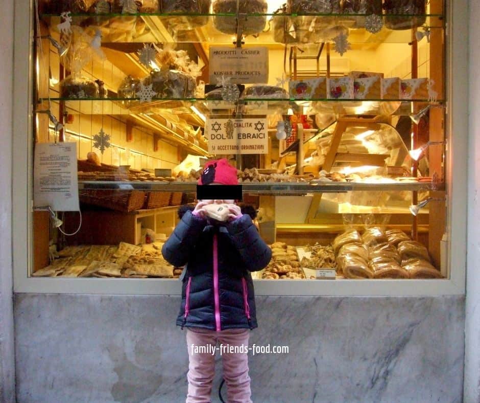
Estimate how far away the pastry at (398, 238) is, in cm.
230.5
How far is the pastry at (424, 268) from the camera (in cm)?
194.4
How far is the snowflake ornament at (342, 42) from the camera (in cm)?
215.4
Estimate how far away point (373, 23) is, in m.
2.08
